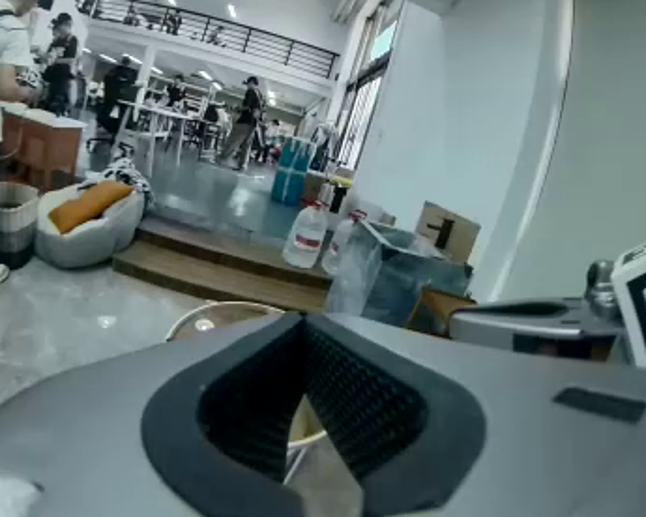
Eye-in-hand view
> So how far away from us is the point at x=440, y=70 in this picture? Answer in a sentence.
The range from the camera to the point at x=440, y=70 is 187 cm.
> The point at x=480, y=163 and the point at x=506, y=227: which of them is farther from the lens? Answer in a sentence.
Depth comparison of the point at x=480, y=163 and the point at x=506, y=227: the farther is the point at x=480, y=163.
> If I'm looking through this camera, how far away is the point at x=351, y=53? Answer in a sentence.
The camera sees the point at x=351, y=53 at a depth of 539 cm.
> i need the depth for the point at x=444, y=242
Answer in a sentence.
In camera coordinates, the point at x=444, y=242 has a depth of 158 cm.
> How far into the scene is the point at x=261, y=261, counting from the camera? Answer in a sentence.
The photo places the point at x=261, y=261 at a depth of 210 cm.
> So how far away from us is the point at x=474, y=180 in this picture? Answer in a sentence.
The distance between the lens and the point at x=474, y=180 is 149 cm.
